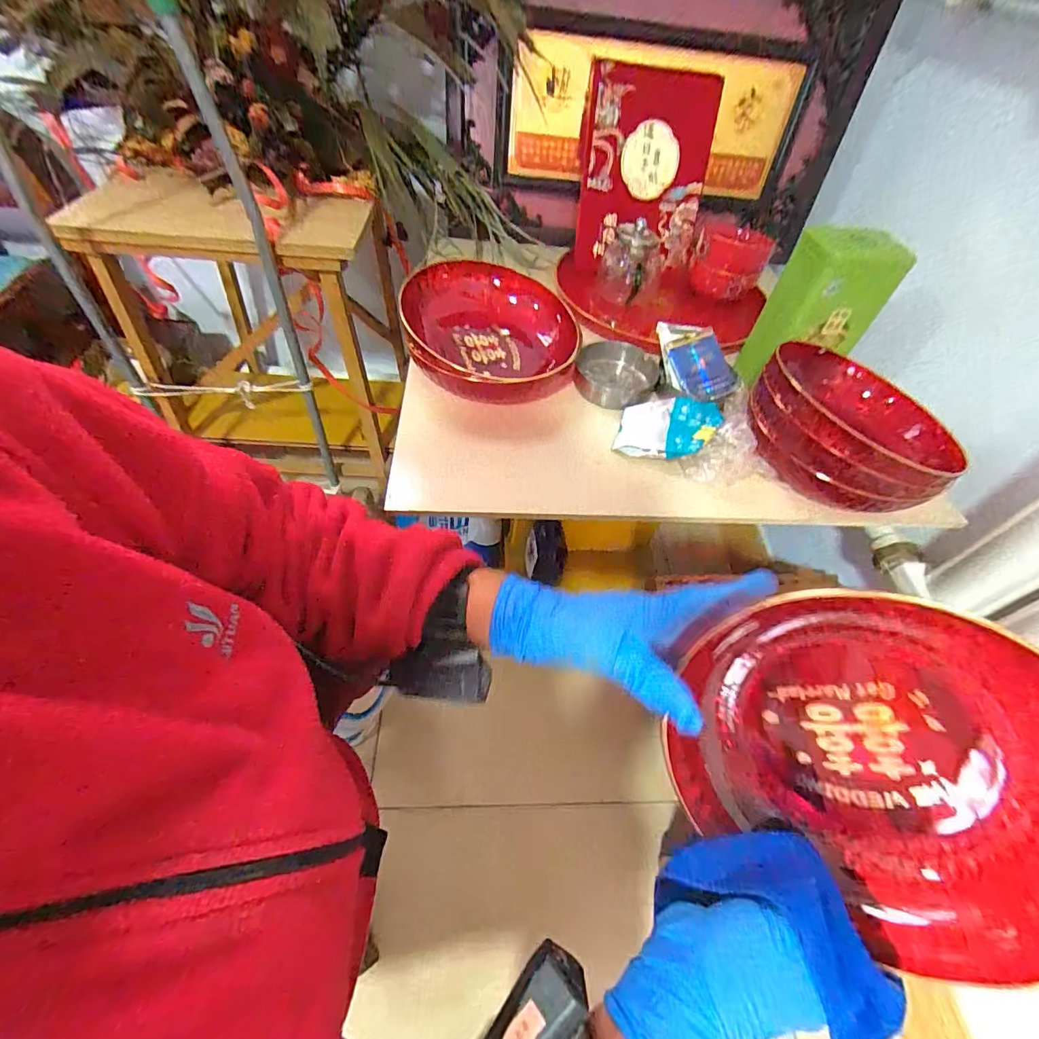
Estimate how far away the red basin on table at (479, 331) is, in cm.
56.2
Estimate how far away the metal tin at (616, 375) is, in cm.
57.2
